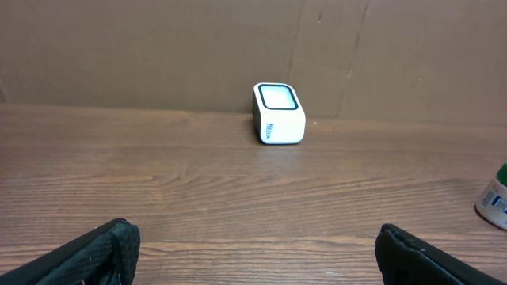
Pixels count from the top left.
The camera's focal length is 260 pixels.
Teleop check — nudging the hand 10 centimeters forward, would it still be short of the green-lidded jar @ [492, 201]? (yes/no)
Yes.
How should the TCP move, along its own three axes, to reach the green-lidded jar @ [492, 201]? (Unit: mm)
339 millimeters to the right, 162 millimeters down, 219 millimeters forward.
